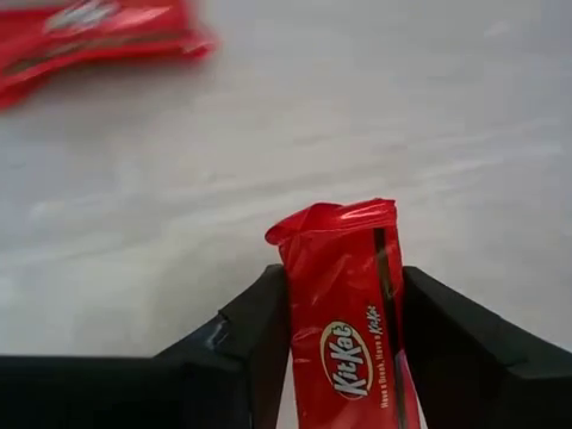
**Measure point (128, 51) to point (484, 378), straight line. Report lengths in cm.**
15.5

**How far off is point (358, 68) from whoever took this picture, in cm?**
18.3

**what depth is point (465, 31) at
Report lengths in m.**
0.201

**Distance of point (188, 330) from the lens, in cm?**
14.6

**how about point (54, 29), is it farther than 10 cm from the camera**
yep

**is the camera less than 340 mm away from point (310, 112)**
yep

